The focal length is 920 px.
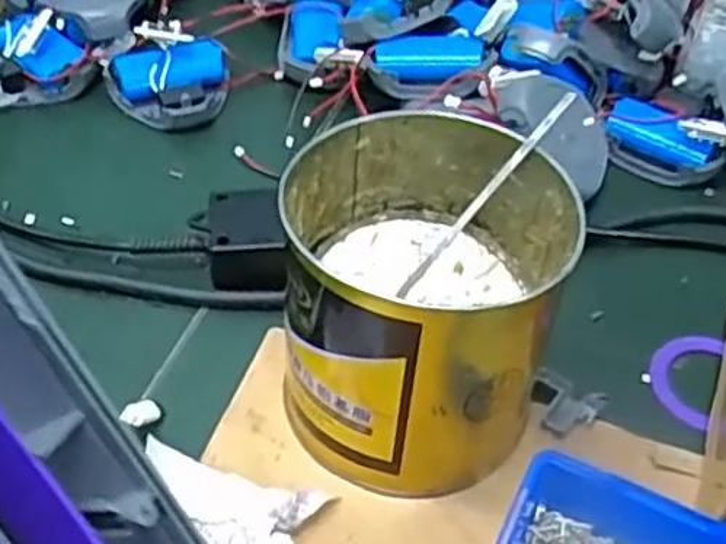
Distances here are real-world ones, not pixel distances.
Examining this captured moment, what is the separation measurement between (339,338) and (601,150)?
24.9 centimetres

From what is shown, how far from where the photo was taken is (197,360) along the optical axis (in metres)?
0.466

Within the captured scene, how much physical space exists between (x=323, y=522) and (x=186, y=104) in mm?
286

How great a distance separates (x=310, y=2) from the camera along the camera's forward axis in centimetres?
63.9

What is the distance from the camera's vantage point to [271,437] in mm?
434

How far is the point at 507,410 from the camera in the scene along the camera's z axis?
1.350 ft

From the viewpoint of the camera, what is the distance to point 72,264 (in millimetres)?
495

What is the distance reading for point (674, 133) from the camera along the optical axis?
1.873ft

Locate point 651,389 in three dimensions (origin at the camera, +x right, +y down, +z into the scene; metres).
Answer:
(0.146, 0.059, 0.470)

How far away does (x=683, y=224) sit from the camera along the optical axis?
1.792ft

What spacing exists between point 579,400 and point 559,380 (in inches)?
0.56

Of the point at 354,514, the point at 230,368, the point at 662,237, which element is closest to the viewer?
the point at 354,514

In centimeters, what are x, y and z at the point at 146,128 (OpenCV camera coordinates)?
(-13.7, -9.1, 58.1)

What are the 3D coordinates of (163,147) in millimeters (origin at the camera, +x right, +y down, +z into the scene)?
(-124, -77, 572)

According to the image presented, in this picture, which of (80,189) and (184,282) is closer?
(184,282)

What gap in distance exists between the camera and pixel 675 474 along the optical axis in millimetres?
428

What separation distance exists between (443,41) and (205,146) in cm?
16.3

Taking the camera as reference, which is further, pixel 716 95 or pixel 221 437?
pixel 716 95

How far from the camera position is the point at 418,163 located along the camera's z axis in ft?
1.416

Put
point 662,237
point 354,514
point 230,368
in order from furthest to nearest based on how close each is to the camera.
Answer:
point 662,237, point 230,368, point 354,514

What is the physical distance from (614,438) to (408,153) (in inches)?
6.59

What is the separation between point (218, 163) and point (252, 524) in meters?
0.254
